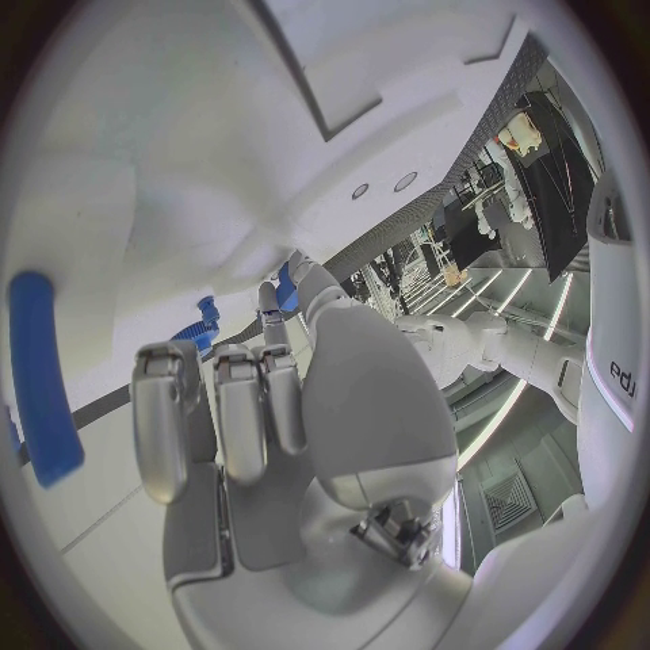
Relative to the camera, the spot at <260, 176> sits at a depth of 6.4 cm.
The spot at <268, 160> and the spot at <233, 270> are 7.5 cm apart.
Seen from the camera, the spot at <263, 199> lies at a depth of 7.8 cm.
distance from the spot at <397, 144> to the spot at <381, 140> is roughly 1.1 cm
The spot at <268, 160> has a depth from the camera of 5.9 cm.
